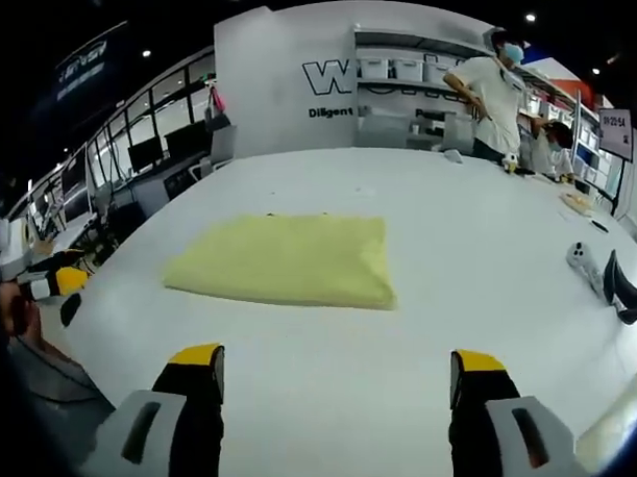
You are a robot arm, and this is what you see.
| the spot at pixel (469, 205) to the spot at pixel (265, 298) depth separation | 0.173 meters |
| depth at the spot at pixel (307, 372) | 0.186 meters |
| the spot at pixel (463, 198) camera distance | 0.480 meters |
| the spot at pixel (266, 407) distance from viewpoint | 0.156 meters |
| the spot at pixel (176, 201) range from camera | 0.708 meters |
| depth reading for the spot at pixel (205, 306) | 0.270 meters |
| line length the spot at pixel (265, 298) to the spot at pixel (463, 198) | 0.525 meters |
